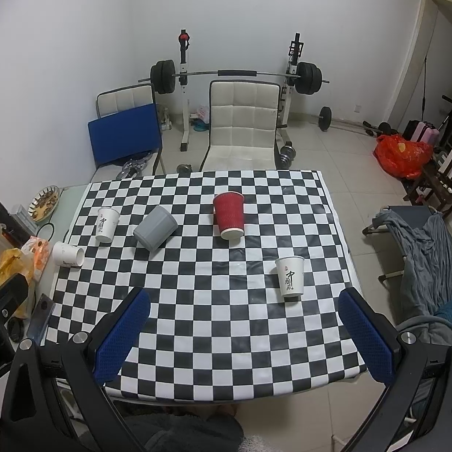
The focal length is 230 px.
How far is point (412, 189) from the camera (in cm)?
181.5
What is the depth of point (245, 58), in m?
1.809
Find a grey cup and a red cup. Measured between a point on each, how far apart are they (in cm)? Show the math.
Grey cup: pixel (154, 228), depth ≈ 55.1 cm
Red cup: pixel (230, 215), depth ≈ 59.3 cm
Difference in the image plane ≈ 19.6 cm
Depth difference = 59.3 - 55.1 = 4.2 cm
Total distance = √(difference in the image plane² + depth difference²) = √(19.6² + 4.2²) = 20.0 cm
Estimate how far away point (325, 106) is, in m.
2.367
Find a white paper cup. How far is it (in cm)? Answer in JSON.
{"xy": [68, 254], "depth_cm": 49.2}
